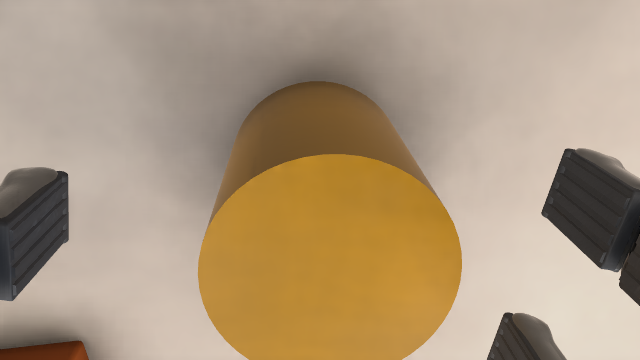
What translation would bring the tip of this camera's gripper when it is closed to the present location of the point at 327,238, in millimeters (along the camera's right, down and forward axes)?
(6, -2, -21)

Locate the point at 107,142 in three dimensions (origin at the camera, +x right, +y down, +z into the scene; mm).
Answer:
(-80, -14, 196)

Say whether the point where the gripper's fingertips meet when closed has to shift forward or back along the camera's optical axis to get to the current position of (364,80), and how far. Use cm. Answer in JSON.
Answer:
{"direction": "forward", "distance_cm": 4.5}

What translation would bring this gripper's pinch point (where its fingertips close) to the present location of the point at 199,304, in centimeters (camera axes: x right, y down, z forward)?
(-4.9, 3.8, 7.9)

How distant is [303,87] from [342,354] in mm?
91

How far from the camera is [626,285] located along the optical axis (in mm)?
110

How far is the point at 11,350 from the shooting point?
22.6 centimetres

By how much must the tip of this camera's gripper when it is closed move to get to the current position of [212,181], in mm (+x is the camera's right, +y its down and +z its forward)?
(-39, -15, 58)

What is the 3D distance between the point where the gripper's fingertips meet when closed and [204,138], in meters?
0.072

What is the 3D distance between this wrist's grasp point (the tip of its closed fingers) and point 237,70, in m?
0.074

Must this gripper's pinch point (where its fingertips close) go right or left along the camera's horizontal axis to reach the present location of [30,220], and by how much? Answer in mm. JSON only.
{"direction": "left", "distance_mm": 61}

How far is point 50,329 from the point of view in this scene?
0.227m

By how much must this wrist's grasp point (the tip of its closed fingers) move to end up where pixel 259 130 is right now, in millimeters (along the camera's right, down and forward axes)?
(-14, -31, 8)

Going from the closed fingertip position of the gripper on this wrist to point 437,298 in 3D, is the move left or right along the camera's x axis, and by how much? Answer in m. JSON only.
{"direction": "right", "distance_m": 0.034}

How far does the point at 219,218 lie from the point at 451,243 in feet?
0.186

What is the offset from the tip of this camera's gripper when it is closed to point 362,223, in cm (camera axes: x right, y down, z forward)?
(1.4, -0.5, -2.2)

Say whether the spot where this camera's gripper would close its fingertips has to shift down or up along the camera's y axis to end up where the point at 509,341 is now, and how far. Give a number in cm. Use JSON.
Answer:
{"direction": "down", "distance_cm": 3.2}

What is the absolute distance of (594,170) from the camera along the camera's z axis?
0.126 m

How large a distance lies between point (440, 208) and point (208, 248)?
2.22 inches

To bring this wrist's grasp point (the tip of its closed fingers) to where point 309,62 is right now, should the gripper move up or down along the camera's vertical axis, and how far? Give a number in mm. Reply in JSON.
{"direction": "up", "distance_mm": 58}
